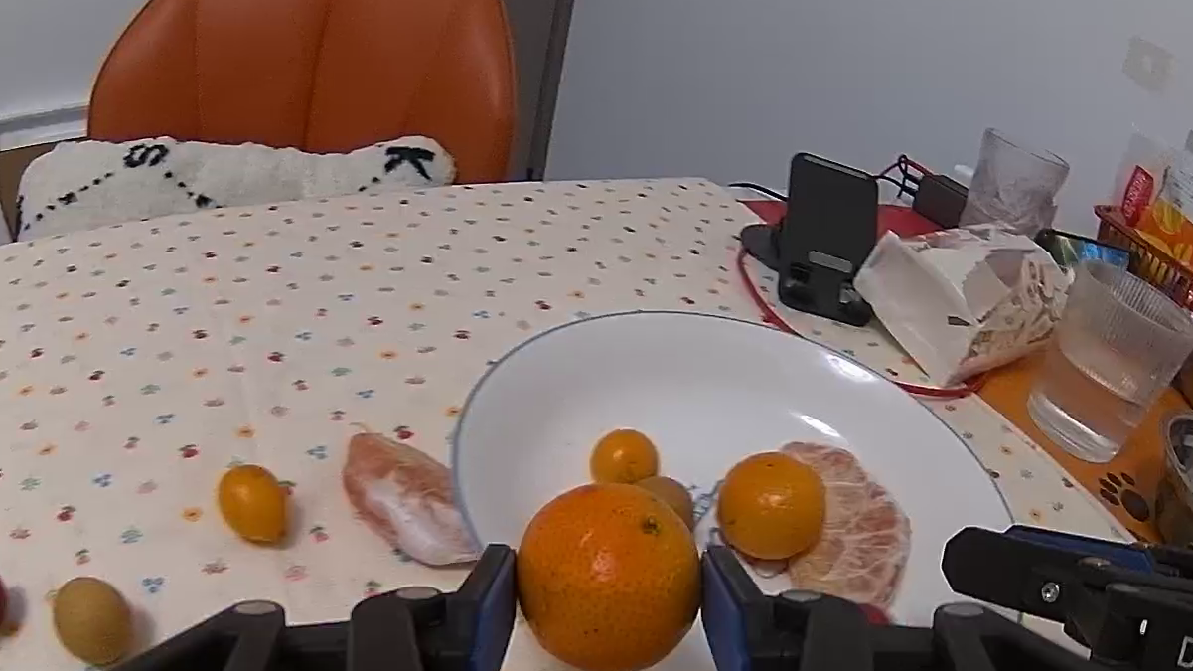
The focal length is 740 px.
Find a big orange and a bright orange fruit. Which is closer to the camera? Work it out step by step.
Big orange: at (606, 568), depth ≈ 13.5 cm
Bright orange fruit: at (771, 496), depth ≈ 24.3 cm
Depths: 13.5 < 24.3
Answer: big orange
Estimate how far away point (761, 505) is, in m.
0.242
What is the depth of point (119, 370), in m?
0.282
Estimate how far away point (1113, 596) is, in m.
0.118
